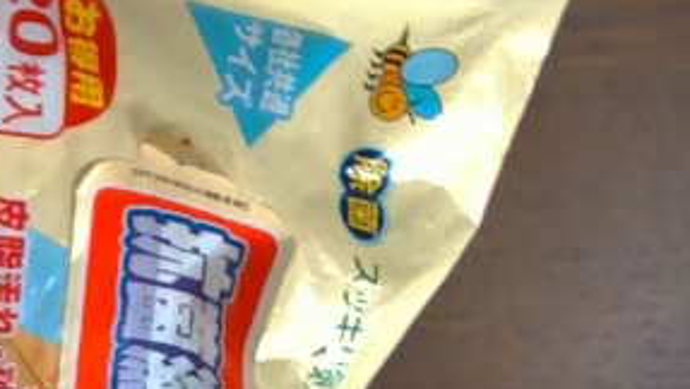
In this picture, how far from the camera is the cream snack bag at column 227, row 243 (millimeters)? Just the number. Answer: 152
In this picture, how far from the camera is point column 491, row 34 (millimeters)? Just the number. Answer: 150
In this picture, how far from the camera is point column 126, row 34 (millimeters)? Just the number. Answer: 146
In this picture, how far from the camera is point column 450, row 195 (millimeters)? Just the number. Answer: 157
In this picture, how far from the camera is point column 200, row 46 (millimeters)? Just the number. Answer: 146
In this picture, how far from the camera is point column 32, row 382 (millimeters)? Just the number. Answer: 159
